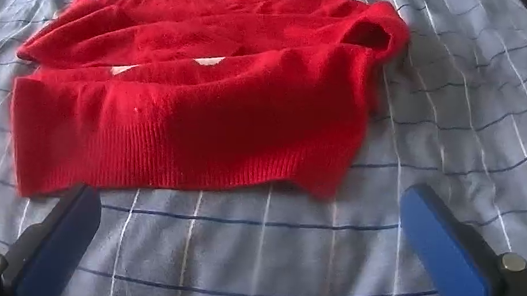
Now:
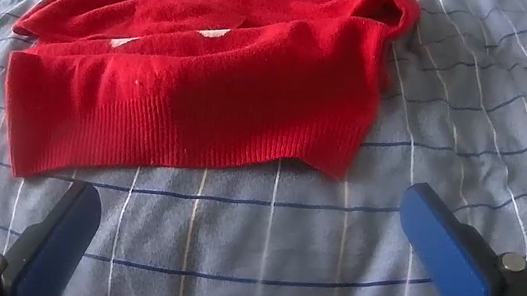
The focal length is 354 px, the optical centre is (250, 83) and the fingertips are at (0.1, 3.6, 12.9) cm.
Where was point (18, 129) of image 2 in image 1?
[23, 151]
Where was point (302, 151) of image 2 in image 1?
[293, 173]
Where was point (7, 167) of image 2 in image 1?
[13, 187]
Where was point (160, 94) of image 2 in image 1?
[158, 121]
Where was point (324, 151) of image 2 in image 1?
[314, 173]
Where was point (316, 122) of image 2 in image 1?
[307, 145]
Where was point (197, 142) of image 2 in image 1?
[193, 166]
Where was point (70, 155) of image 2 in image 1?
[73, 177]
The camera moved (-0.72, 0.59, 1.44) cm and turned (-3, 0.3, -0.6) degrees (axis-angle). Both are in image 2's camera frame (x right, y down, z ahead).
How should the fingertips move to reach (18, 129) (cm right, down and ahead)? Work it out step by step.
Match in image 1: (23, 151)
Lens distortion: too large to triangulate
Depth by eye ≈ 24.0 cm
Right of the camera ≈ -18.8 cm
Down from the camera ≈ 3.7 cm
Offset = (right, down, depth) - fingertips = (-18.8, 3.7, 24.0) - (0.1, 3.6, 12.9) = (-18.9, 0.1, 11.1) cm
Between the fingers? no
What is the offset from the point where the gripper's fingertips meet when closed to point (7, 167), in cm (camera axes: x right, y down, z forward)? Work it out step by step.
Match in image 1: (13, 187)
Lens distortion: too large to triangulate
Depth by eye ≈ 24.1 cm
Right of the camera ≈ -20.5 cm
Down from the camera ≈ 7.1 cm
Offset = (right, down, depth) - fingertips = (-20.5, 7.1, 24.1) - (0.1, 3.6, 12.9) = (-20.6, 3.5, 11.2) cm
Between the fingers? no
